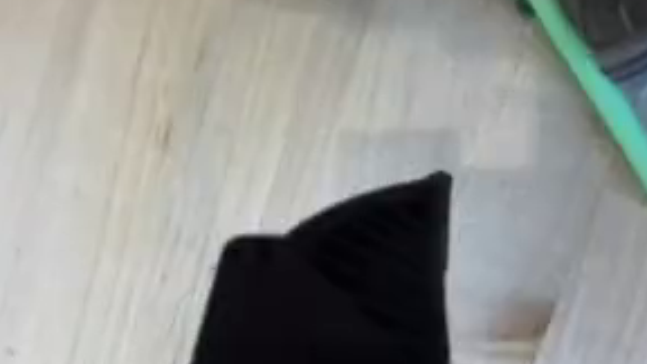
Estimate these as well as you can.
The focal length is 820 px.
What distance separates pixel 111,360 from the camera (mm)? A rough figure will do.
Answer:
Approx. 313 mm
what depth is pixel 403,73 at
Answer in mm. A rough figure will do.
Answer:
Approx. 275 mm
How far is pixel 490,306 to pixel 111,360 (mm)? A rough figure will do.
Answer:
Approx. 139 mm
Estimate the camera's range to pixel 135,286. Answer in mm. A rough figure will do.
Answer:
Approx. 307 mm
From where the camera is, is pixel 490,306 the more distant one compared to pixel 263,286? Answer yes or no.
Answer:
Yes
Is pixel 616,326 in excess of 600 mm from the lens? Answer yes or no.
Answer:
No
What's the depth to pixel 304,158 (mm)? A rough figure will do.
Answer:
Approx. 287 mm
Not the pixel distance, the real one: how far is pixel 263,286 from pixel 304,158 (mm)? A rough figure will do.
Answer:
Approx. 151 mm
